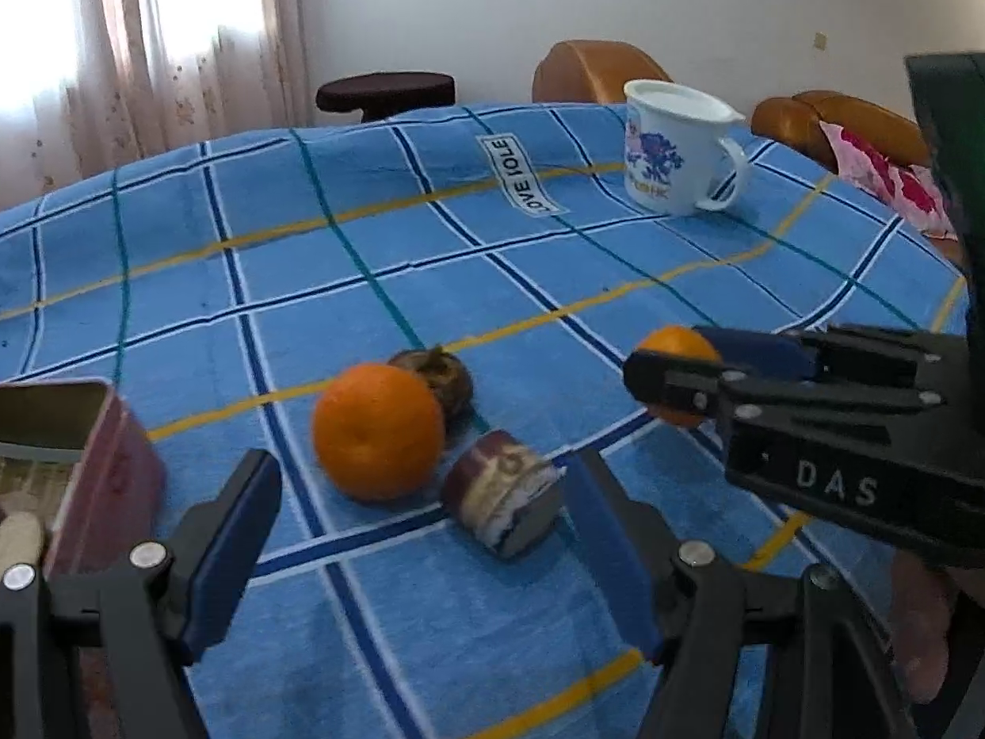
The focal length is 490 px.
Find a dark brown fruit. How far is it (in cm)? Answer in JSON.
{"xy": [450, 381], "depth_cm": 19.0}
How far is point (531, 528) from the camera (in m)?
0.139
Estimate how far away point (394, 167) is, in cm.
35.3
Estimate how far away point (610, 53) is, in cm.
119.6
